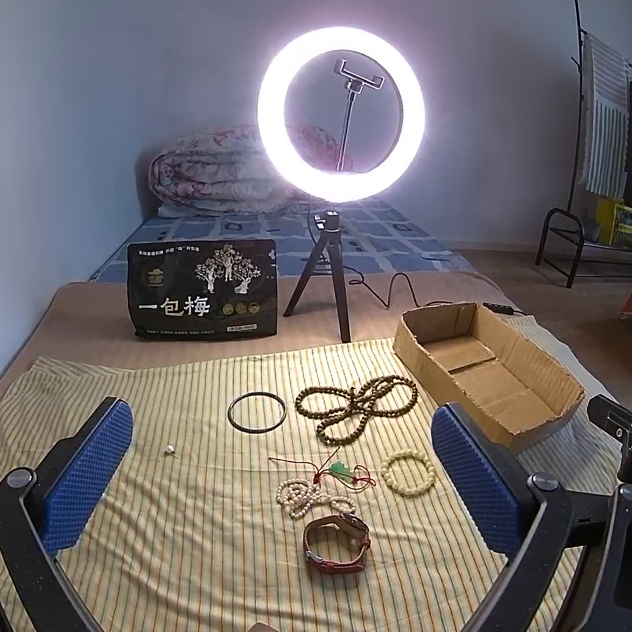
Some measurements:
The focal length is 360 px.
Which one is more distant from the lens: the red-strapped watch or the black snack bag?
black snack bag
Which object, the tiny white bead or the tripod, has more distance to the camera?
tripod
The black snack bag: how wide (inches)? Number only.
6.0
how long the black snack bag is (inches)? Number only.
9.4
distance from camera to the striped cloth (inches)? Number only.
11.1
